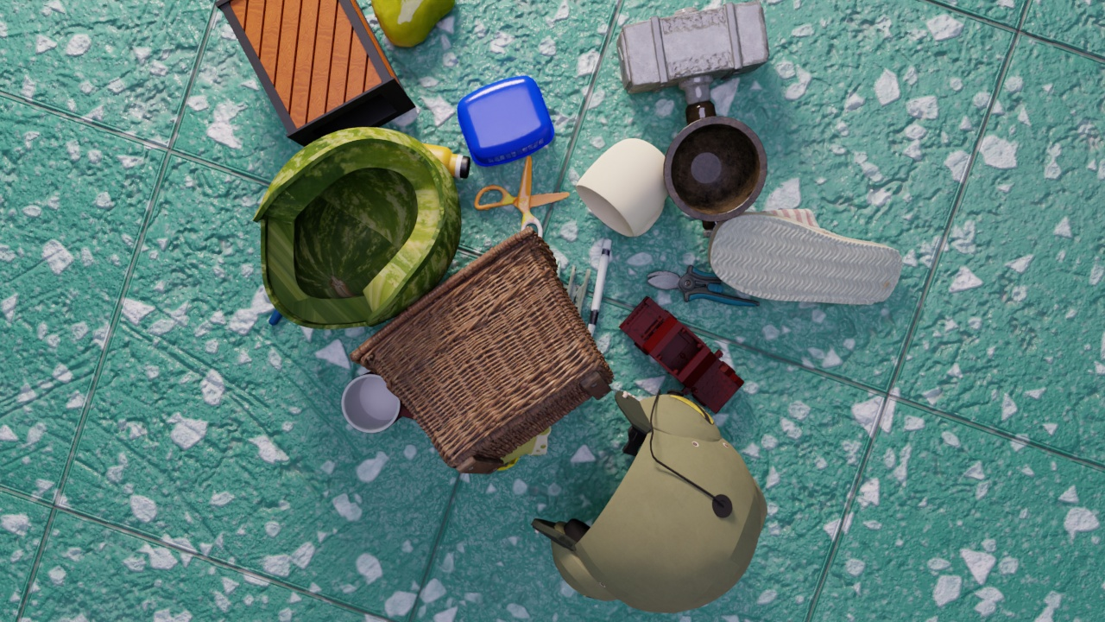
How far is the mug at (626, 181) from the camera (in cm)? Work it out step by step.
Edge pixels: (660, 151), (600, 220)
Actual span parallel to the image plane ≈ 11.6 cm
Span in the image = √((660 - 600)² + (220 - 151)²) = 91 px
Focal length ≈ 790 px
Depth = focal length × actual span / span in the image = 790 × 11.6 / 91 = 100.7 cm
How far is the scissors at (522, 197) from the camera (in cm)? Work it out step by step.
Edge pixels: (478, 192), (542, 235)
Actual span parallel to the image plane ≈ 10.1 cm
Span in the image = √((542 - 478)² + (235 - 192)²) = 77 px
Depth = focal length × actual span / span in the image = 790 × 10.1 / 77 = 103.6 cm
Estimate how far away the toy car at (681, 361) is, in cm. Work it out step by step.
Edge pixels: (633, 309), (732, 397)
Actual span parallel to the image plane ≈ 16.9 cm
Span in the image = √((732 - 633)² + (397 - 309)²) = 132 px
Depth = focal length × actual span / span in the image = 790 × 16.9 / 132 = 101.1 cm
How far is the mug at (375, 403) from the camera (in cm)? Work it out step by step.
Edge pixels: (350, 381), (387, 428)
Actual span parallel to the image plane ≈ 7.6 cm
Span in the image = √((387 - 350)² + (428 - 381)²) = 60 px
Depth = focal length × actual span / span in the image = 790 × 7.6 / 60 = 100.1 cm
